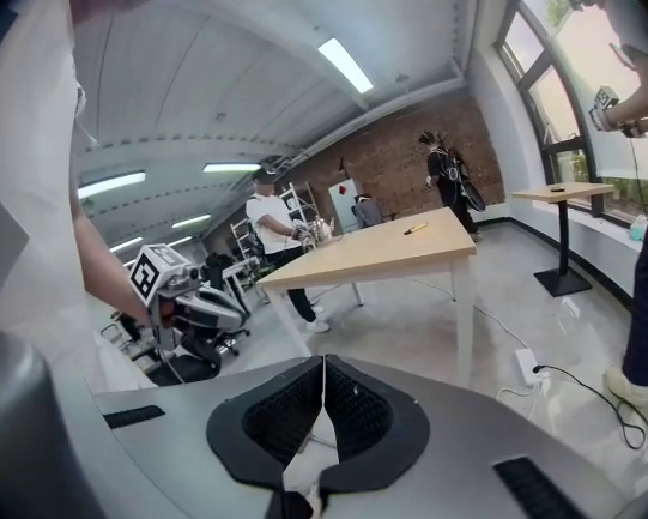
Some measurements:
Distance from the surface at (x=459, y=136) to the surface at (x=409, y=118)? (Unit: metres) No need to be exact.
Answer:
0.8 meters
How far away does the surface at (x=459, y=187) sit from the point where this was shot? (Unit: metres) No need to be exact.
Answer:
1.7 meters
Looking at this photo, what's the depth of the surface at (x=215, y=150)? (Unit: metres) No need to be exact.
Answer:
2.1 meters
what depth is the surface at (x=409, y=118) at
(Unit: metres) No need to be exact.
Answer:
2.4 meters
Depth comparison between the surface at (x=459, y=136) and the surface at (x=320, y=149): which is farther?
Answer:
the surface at (x=320, y=149)
